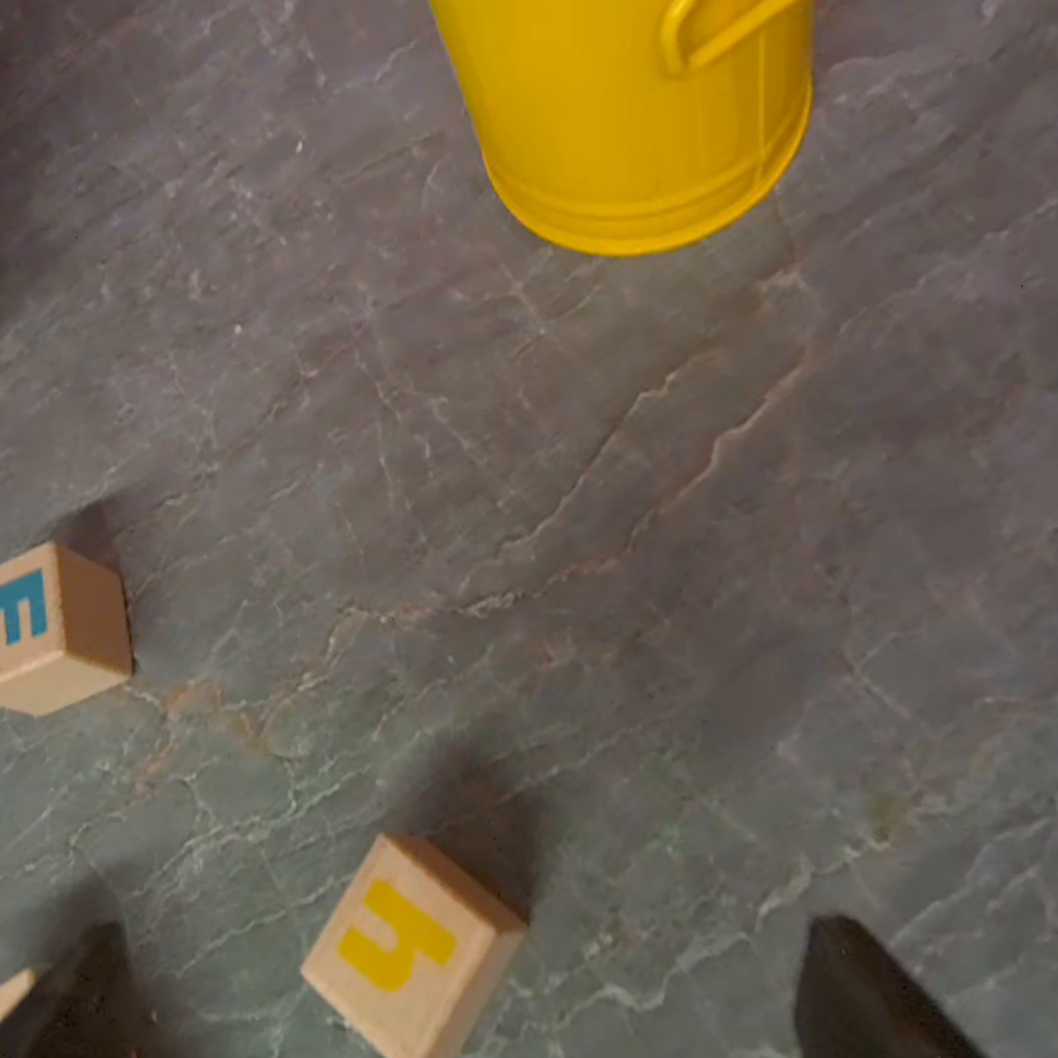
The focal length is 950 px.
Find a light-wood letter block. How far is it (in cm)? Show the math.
Location: (419, 942)
Endpoints: (336, 911), (487, 1002)
Size in the image = sqrt((487 - 336)**2 + (1002 - 911)**2) = 176 px
Real size ~ 3.3 cm
Distance = focal length * real size / size in the image = 950 * 3.3 / 176 = 17.8 cm
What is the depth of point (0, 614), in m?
0.23
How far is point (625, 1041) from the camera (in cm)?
18.8
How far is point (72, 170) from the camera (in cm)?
32.9
